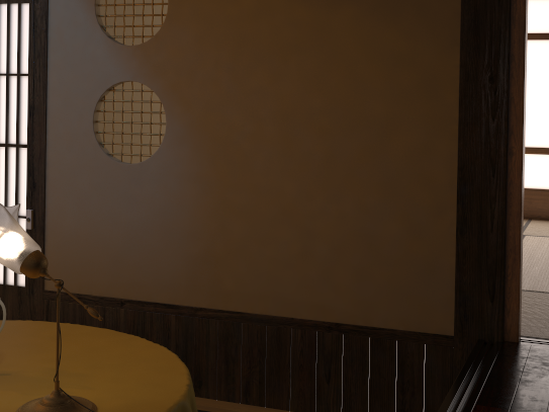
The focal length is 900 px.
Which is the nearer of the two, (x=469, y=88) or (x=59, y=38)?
(x=469, y=88)

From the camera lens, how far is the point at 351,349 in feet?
13.8

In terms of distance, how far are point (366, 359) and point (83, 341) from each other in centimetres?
167

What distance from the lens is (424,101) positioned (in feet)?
13.0

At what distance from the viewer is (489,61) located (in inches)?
151

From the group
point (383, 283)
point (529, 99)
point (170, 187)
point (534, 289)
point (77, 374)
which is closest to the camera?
point (77, 374)

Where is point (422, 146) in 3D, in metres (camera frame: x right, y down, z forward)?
(0.66, -0.27, 4.00)

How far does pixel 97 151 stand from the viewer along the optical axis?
459 centimetres

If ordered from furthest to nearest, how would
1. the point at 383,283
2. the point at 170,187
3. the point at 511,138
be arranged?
the point at 170,187, the point at 383,283, the point at 511,138

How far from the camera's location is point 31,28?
4644mm

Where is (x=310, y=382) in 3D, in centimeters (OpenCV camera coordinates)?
(17, 81, 430)

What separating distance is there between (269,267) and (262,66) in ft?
3.14

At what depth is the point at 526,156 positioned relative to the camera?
11.9m

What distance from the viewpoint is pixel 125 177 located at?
4.54 m

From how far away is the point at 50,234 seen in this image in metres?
4.74

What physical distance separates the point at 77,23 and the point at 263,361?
1940 millimetres

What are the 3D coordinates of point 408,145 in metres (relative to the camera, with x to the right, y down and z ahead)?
(0.60, -0.27, 4.02)

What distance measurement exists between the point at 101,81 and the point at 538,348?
2434mm

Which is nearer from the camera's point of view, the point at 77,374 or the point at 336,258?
the point at 77,374

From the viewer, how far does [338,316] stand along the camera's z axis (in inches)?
166

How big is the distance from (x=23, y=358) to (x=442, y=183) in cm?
204

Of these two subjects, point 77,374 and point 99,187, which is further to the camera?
point 99,187

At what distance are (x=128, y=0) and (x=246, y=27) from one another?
1589 mm
